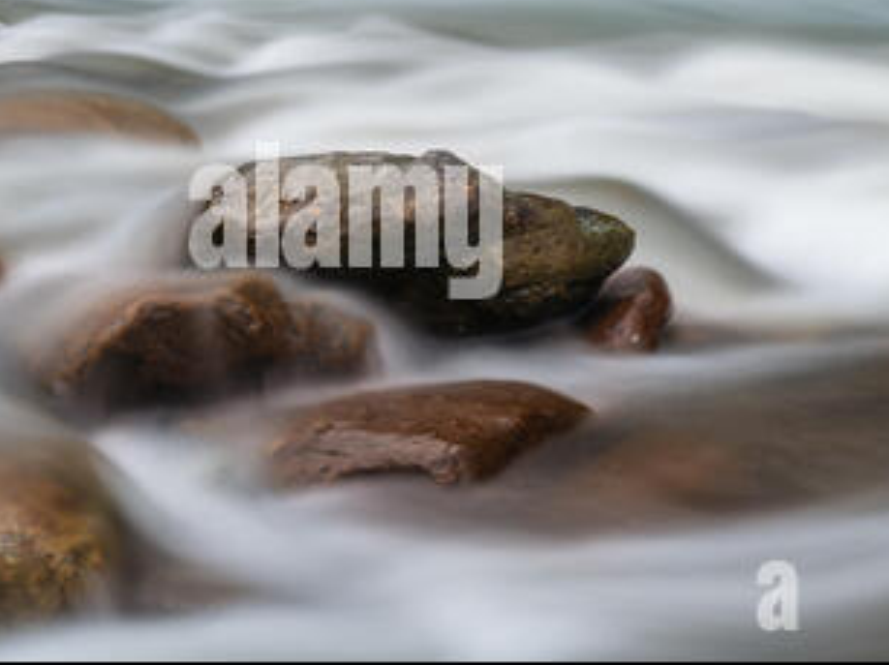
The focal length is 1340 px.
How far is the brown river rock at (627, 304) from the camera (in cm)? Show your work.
Edge pixels: (582, 321), (671, 320)
Real size ≈ 19.1 cm
Size in pixels = √((671 - 582)² + (321 - 320)²) = 89 px
Depth = focal length × real size / size in pixels = 1340 × 19.1 / 89 = 287.6 cm
